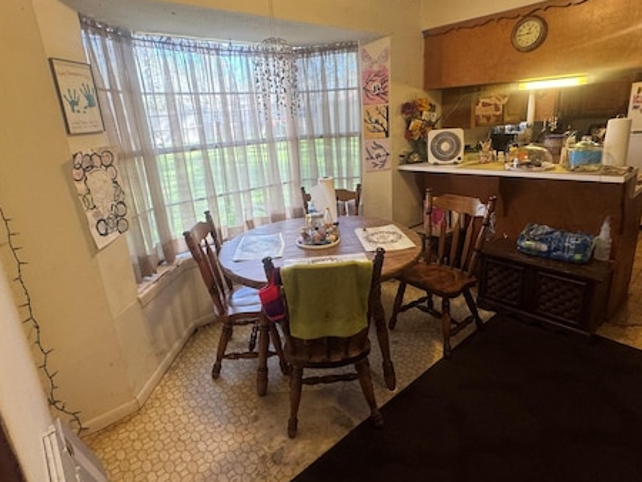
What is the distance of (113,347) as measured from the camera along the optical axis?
1.79m

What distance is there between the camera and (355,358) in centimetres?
162

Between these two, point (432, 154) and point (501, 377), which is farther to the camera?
point (432, 154)

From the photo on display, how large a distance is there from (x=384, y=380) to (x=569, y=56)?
260 cm

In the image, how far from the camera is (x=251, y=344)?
2320 millimetres

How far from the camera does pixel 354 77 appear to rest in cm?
297

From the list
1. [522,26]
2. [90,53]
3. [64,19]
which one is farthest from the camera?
[522,26]

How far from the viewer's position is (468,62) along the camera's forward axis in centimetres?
290

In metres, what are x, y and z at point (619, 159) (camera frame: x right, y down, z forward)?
(1.95, -0.54, 2.23)

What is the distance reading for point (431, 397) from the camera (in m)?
1.87

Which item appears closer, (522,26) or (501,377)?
(501,377)

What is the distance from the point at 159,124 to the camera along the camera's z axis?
7.39 ft

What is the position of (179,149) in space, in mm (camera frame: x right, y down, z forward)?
(-964, -634, 2350)

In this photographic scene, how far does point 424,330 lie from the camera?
2408 mm

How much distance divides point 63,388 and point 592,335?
2.91 meters

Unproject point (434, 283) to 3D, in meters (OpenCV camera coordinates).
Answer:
(0.70, 0.25, 2.16)

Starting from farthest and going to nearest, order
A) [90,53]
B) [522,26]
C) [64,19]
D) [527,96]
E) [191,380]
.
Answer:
[527,96], [522,26], [191,380], [90,53], [64,19]

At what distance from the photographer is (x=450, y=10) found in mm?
2846

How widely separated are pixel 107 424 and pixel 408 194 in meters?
2.79

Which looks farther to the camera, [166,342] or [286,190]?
[286,190]

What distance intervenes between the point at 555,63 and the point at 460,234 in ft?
5.02

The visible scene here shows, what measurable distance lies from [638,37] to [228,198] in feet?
9.79

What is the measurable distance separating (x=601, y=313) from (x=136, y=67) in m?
3.31
